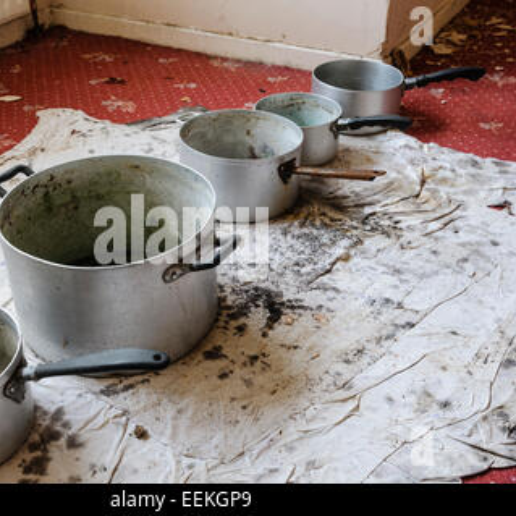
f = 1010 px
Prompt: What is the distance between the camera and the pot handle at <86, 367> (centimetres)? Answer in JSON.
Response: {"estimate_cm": 124.2}

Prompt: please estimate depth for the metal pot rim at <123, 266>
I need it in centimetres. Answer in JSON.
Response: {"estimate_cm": 132.9}

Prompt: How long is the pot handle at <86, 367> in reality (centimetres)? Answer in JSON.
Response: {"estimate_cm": 19.8}

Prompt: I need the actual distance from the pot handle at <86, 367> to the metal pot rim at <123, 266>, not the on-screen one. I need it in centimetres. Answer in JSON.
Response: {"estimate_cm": 15.7}

